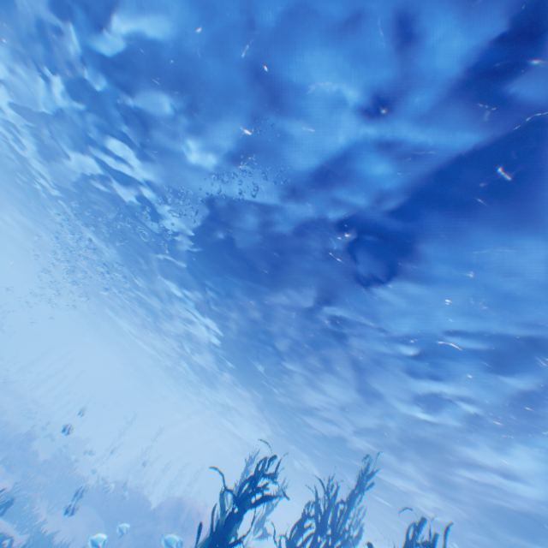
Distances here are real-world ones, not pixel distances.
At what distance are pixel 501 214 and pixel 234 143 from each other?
700 centimetres

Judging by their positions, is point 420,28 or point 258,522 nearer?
point 420,28

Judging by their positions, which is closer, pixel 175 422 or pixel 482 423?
pixel 482 423

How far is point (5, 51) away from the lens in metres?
11.9

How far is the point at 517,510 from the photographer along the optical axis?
38.5 feet

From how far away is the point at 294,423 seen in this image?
2067 centimetres

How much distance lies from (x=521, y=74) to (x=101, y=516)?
29.0 metres

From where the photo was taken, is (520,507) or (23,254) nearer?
(520,507)

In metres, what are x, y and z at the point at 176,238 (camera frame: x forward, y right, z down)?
(13.54, -4.80, -1.76)

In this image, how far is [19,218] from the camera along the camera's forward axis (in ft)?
95.1

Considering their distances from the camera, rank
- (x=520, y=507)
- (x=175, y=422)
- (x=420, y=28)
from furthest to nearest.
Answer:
(x=175, y=422) > (x=520, y=507) > (x=420, y=28)

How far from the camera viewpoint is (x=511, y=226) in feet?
18.8

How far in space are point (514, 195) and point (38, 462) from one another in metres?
30.1

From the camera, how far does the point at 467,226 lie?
243 inches

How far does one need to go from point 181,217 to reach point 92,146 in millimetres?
5527

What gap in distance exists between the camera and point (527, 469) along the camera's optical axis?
9.89m

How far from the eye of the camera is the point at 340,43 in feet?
17.8

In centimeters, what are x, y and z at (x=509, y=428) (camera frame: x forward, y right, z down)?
(915, 788, 516)

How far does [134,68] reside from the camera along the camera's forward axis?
8602 mm

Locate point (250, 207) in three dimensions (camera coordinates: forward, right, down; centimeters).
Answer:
(952, -82, -230)

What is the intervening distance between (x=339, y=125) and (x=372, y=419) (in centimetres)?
1360

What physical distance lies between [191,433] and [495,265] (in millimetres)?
74762

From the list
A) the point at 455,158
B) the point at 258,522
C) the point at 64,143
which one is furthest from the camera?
the point at 64,143
